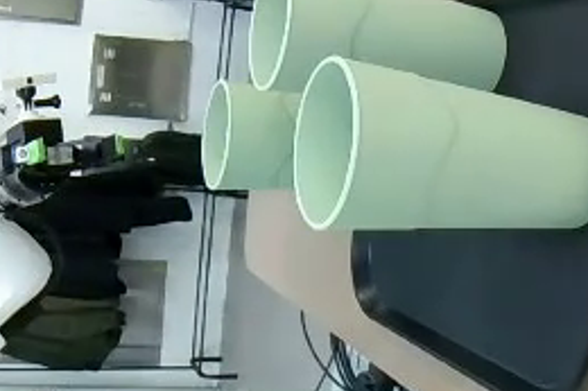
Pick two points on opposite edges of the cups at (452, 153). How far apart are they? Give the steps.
Real size ≈ 7.4 cm
Endpoints: (452, 84), (452, 229)
Size in the image = 229 - 84 = 145 px
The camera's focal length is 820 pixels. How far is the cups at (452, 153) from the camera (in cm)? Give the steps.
Depth = focal length * real size / size in the image = 820 * 7.4 / 145 = 41.8 cm
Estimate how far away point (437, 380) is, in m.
0.610
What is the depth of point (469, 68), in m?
0.517
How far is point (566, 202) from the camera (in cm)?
42.4
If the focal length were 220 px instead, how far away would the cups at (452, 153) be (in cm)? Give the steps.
Depth = focal length * real size / size in the image = 220 * 7.4 / 145 = 11.2 cm
